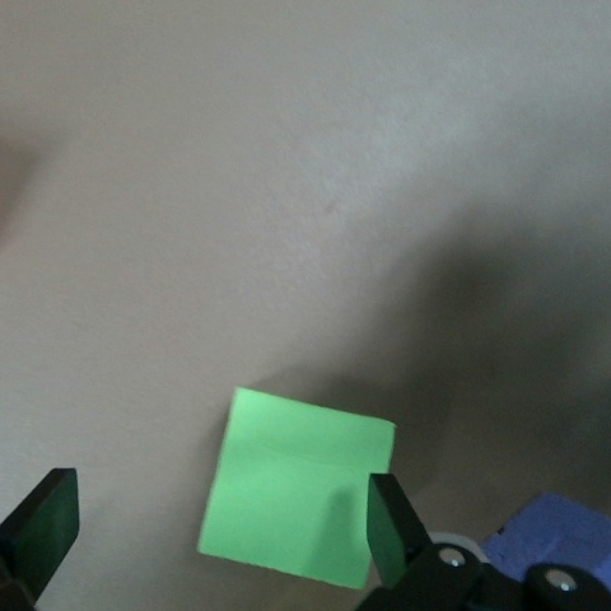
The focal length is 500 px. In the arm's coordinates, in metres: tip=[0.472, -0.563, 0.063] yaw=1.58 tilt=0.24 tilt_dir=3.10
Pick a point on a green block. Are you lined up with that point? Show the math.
Green block: pixel (285, 512)
Spot straight below the gripper: (225, 490)
Error right in the picture ~ 0.021 m
Error up in the picture ~ -0.008 m
Picture right, in the arm's axes = (cos(yaw), sin(yaw)) = (cos(1.58), sin(1.58)) = (-0.009, 1.000)
Picture up, in the arm's axes = (-sin(yaw), cos(yaw)) = (-1.000, -0.009)
Move = error right * picture right + error up * picture up = 0.021 * (-0.009, 1.000) + (-0.008) * (-1.000, -0.009) = (0.008, 0.021) m
Goal = tip + move = (0.472, -0.563) + (0.008, 0.021) = (0.480, -0.542) m
Distance to move = sqrt(0.008**2 + 0.021**2) = 0.022 m
Lined up (within 0.02 m)? 0.022 >= 0.02, so no
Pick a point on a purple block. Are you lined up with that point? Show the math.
Purple block: pixel (558, 531)
Spot straight below the gripper: (225, 490)
Error right in the picture ~ 0.138 m
Error up in the picture ~ -0.027 m
Picture right, in the arm's axes = (cos(yaw), sin(yaw)) = (cos(1.58), sin(1.58)) = (-0.009, 1.000)
Picture up, in the arm's axes = (-sin(yaw), cos(yaw)) = (-1.000, -0.009)
Move = error right * picture right + error up * picture up = 0.138 * (-0.009, 1.000) + (-0.027) * (-1.000, -0.009) = (0.026, 0.138) m
Goal = tip + move = (0.472, -0.563) + (0.026, 0.138) = (0.498, -0.425) m
Distance to move = sqrt(0.026**2 + 0.138**2) = 0.140 m
Lined up (within 0.02 m)? 0.140 >= 0.02, so no
